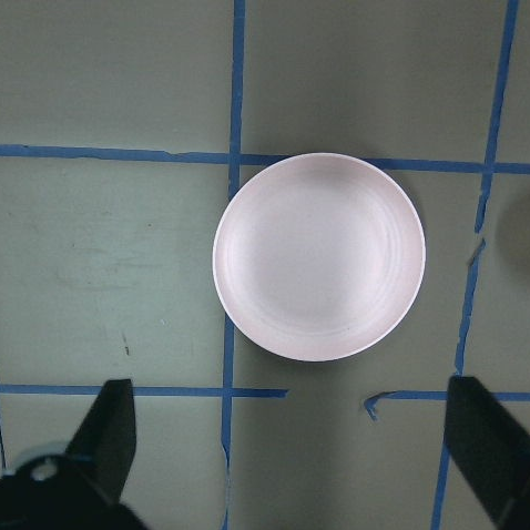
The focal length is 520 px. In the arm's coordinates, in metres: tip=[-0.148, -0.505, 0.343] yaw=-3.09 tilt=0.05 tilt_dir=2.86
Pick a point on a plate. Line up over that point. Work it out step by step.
Plate: at (320, 241)
Going straight down, the gripper lands at: (255, 227)
Gap right in the image ≈ 0.062 m
Gap up in the image ≈ -0.015 m
Image right, in the arm's axes = (cos(yaw), sin(yaw)) = (cos(-3.09), sin(-3.09)) = (-0.999, -0.052)
Image up, in the arm's axes = (-sin(yaw), cos(yaw)) = (0.052, -0.999)
Move = gap right × image right + gap up × image up = 0.062 × (-0.999, -0.052) + (-0.015) × (0.052, -0.999) = (-0.063, 0.012) m
Target = tip + move = (-0.148, -0.505) + (-0.063, 0.012) = (-0.211, -0.493) m
Length of the move = √((-0.063)² + 0.012²) = 0.064 m
Already lined up (within 0.02 m)? 0.064 ≥ 0.02, so no
